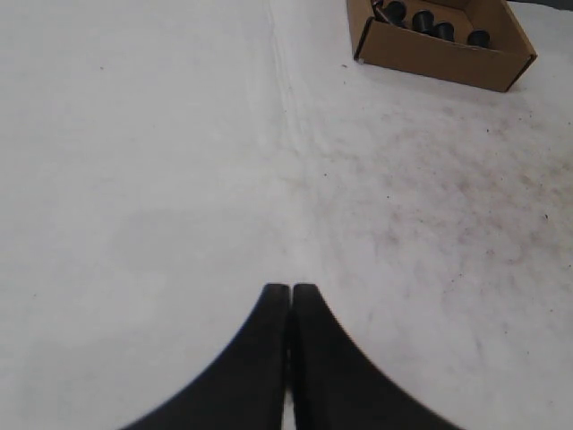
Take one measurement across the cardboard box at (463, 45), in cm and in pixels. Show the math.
Real span: about 15.9 cm
Edges: (352, 45), (531, 45)
Span in the image = 531 - 352 = 179 px
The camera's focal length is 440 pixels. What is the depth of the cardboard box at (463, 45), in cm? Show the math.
Depth = focal length * real span / span in the image = 440 * 15.9 / 179 = 39.1 cm
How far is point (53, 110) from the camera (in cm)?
27.1
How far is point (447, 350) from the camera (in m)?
0.228
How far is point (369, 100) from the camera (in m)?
0.355
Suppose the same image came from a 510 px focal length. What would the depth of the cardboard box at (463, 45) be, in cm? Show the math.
Depth = focal length * real span / span in the image = 510 * 15.9 / 179 = 45.3 cm
